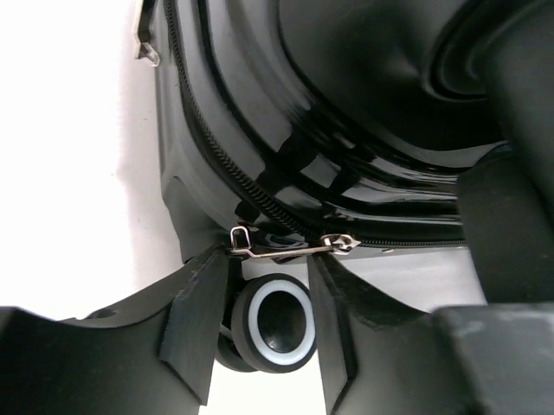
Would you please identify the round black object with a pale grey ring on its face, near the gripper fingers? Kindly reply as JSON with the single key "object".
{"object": "wheel"}
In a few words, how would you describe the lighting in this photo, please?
Bright, with an overexposed white background.
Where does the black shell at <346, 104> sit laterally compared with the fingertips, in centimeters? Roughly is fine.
right by 3
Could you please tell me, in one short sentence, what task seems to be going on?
The gripper seems to be pulling a zipper on a glossy black case.
